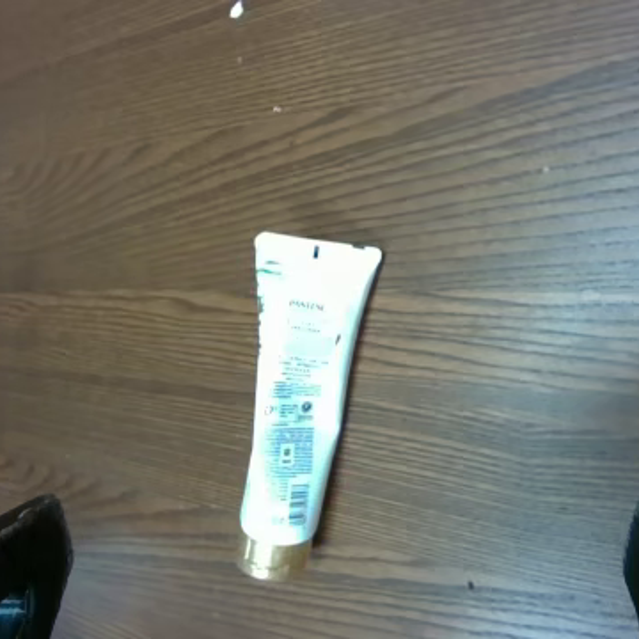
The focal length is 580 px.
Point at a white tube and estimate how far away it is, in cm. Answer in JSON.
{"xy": [316, 274], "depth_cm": 35.4}
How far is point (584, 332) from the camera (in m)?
0.306
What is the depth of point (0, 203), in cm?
56.6
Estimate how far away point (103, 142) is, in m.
0.492
